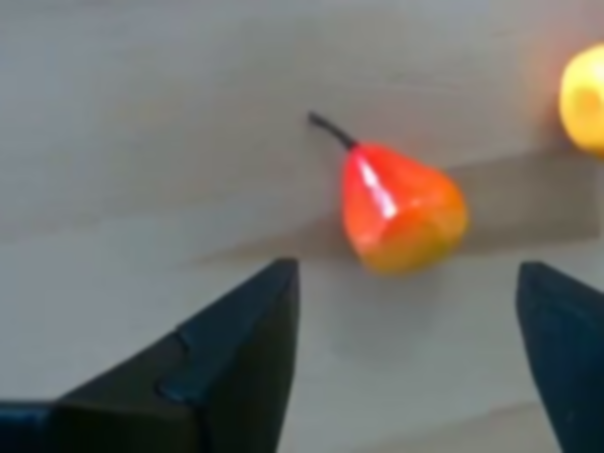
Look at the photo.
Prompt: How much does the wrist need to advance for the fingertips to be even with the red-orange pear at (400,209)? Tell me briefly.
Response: It's 29 millimeters.

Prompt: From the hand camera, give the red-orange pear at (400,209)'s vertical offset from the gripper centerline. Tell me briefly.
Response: That's 5 millimeters up, gripper frame.

